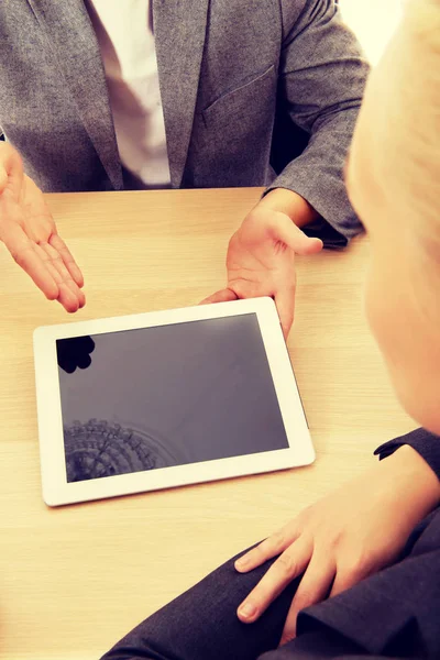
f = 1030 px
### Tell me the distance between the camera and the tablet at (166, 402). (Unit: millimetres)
Close to 953mm.

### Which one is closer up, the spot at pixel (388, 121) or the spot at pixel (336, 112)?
The spot at pixel (388, 121).

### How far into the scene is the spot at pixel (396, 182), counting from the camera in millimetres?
I'd say 674mm.

